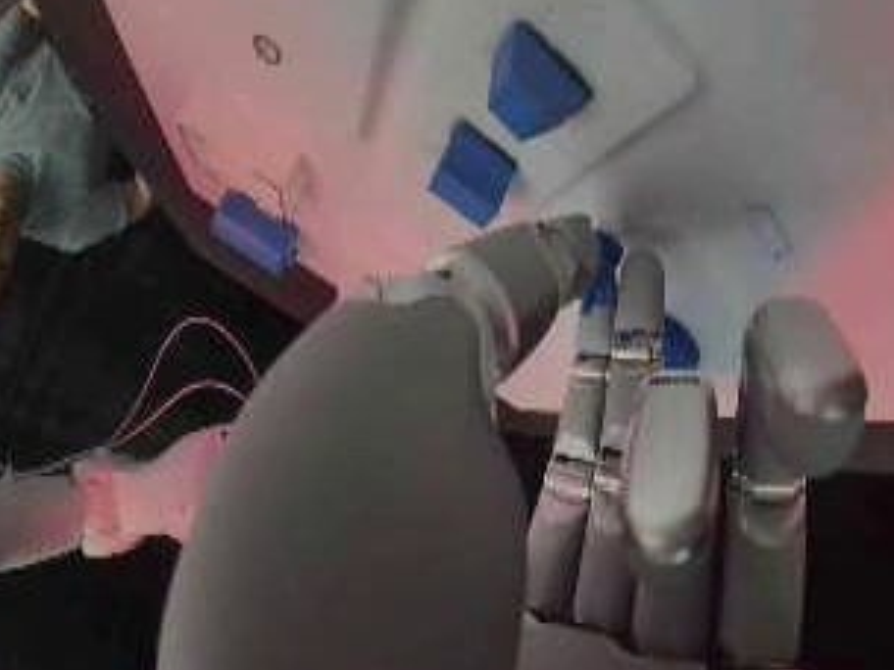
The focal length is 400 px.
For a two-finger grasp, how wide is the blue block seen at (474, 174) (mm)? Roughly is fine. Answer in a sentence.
Measured across, the blue block seen at (474, 174) comes to 21 millimeters.
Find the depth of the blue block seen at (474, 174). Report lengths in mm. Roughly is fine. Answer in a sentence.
Seen from the camera, the blue block seen at (474, 174) lies at a depth of 112 millimeters.
